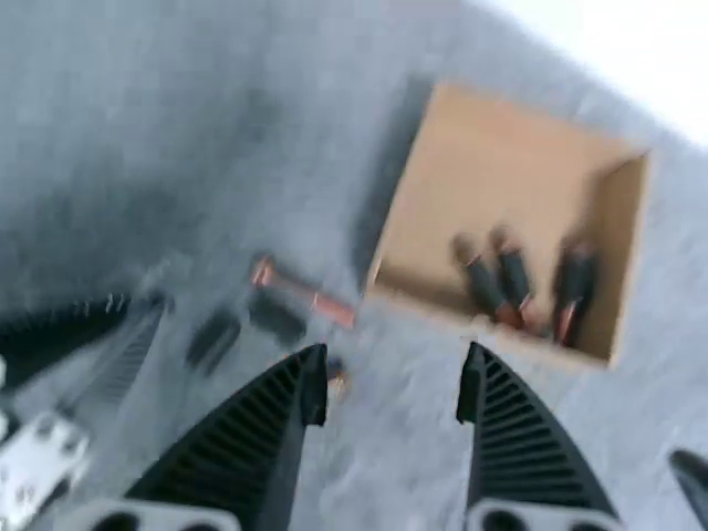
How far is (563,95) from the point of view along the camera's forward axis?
15.66 inches

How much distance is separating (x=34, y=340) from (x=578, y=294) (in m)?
0.30

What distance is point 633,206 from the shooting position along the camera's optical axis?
324 millimetres

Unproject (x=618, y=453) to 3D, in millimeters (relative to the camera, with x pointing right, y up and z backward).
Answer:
(162, -120, -323)

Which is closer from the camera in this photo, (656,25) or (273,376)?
(273,376)

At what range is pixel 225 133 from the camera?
0.36m

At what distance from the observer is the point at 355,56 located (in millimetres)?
391

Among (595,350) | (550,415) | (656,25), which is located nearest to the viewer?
(550,415)

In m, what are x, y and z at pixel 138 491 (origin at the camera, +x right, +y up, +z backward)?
(-0.036, -0.035, -0.078)

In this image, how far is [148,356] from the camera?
0.32 metres

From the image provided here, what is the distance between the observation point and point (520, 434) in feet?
0.31

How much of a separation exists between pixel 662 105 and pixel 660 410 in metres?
0.23

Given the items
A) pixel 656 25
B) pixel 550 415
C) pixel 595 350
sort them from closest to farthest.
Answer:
pixel 550 415, pixel 595 350, pixel 656 25

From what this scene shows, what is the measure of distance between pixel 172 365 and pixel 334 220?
0.14m

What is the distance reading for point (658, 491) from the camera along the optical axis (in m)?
0.32

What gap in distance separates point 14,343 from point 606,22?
0.41m

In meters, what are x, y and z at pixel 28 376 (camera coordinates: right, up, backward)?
(-0.125, -0.041, -0.184)

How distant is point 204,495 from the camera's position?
0.08 m

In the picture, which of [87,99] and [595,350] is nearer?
[595,350]

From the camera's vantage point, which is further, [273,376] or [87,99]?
[87,99]

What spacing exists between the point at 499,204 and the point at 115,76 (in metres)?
0.30

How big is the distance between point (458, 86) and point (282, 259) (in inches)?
6.46

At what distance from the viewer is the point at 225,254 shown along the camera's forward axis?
0.34 metres
